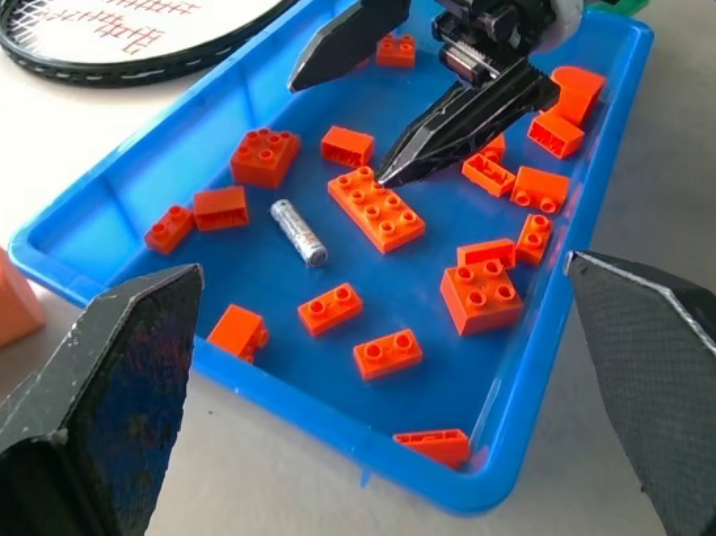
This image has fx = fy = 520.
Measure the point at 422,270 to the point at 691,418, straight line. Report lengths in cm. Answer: 21.5 cm.
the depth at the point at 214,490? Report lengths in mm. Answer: 221 mm.
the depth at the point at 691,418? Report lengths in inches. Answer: 2.7 in.
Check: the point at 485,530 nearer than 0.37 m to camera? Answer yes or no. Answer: Yes.
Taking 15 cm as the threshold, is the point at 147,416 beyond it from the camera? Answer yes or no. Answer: No.
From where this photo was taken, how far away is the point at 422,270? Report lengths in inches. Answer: 11.1 in.
